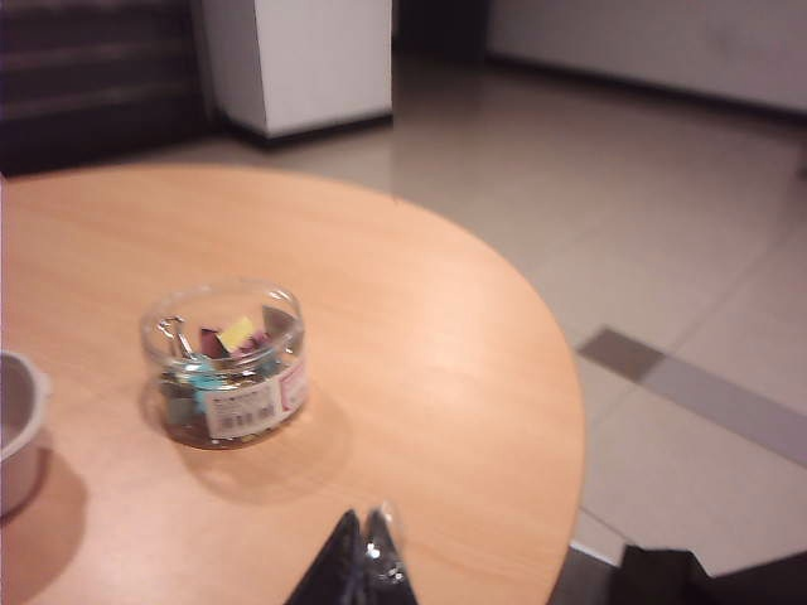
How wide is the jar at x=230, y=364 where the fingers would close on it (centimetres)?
9.0 centimetres

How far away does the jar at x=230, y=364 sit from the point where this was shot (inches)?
13.3 inches

